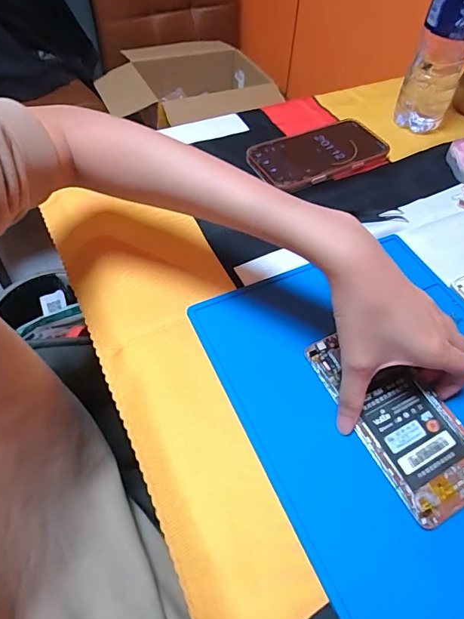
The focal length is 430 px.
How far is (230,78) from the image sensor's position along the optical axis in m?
1.09

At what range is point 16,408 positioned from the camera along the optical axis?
30.2 centimetres

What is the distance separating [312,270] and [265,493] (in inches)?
7.61

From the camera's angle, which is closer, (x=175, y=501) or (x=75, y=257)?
(x=175, y=501)

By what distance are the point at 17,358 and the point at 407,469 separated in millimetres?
263

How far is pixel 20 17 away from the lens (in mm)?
1067

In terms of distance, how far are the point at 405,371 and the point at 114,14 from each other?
119.8cm

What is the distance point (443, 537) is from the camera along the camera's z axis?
10.80 inches

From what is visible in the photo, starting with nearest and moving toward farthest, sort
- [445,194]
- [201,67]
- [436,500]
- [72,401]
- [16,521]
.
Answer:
[436,500] → [16,521] → [72,401] → [445,194] → [201,67]

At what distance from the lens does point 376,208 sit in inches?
17.69

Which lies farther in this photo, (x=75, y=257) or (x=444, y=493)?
(x=75, y=257)

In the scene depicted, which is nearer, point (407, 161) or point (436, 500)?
point (436, 500)

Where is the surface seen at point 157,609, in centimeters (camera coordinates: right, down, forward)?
(-5.9, 23.7, 36.9)

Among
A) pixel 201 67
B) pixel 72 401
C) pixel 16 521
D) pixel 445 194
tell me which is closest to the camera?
pixel 16 521

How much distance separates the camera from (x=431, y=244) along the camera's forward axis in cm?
42.4

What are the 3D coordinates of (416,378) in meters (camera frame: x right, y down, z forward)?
(0.142, 0.052, 0.330)

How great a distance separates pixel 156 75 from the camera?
41.08 inches

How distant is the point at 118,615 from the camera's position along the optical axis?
0.36 meters

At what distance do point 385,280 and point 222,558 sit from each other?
0.19 meters

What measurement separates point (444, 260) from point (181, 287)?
10.06 inches

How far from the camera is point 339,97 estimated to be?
595 millimetres

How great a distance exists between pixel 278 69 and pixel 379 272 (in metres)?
1.30

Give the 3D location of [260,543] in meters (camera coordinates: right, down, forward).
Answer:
(0.018, 0.139, 0.270)
